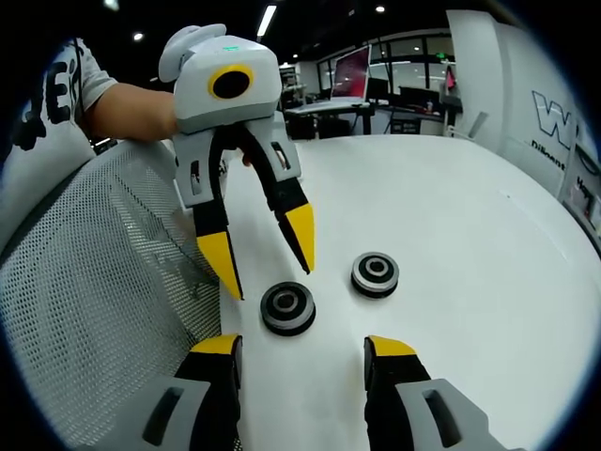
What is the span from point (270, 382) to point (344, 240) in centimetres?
15.7

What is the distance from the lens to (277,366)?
0.407ft

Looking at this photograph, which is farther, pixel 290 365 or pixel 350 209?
pixel 350 209

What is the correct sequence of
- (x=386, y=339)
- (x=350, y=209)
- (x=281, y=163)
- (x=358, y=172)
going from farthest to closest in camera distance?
(x=358, y=172), (x=350, y=209), (x=281, y=163), (x=386, y=339)

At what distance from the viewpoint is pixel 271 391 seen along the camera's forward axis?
0.360 feet

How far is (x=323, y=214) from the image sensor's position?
0.25 meters

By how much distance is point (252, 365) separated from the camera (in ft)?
0.41

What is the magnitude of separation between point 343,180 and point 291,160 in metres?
0.19

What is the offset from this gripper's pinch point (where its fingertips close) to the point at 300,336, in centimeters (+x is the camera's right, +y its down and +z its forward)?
(-0.6, 1.5, 1.6)

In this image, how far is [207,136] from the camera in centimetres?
12.2

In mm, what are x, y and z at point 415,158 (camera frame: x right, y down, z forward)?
(262, -187, 384)

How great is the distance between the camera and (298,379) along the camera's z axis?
0.380ft

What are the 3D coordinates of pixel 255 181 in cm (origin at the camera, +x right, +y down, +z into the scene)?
(-8.8, -10.5, 35.4)

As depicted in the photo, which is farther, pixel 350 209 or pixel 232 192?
pixel 232 192

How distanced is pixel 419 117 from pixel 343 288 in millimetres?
1979

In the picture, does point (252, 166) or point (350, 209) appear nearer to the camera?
point (350, 209)

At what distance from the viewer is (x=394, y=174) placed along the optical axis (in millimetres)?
323

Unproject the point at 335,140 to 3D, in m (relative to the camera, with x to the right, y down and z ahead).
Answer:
(0.094, -0.281, 0.517)

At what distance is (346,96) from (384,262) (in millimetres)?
646

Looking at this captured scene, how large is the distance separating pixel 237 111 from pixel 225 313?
0.542 feet

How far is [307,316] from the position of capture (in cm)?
14.0

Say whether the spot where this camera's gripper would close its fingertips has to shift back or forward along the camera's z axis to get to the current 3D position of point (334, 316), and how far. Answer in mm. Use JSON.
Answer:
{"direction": "forward", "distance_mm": 25}

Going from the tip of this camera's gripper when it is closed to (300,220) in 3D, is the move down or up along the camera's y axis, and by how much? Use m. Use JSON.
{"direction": "up", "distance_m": 0.074}

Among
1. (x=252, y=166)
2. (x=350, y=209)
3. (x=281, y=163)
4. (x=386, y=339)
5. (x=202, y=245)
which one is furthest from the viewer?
(x=252, y=166)

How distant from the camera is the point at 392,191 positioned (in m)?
0.28

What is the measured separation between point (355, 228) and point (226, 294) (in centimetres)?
15.7

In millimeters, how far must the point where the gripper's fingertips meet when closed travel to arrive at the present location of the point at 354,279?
58
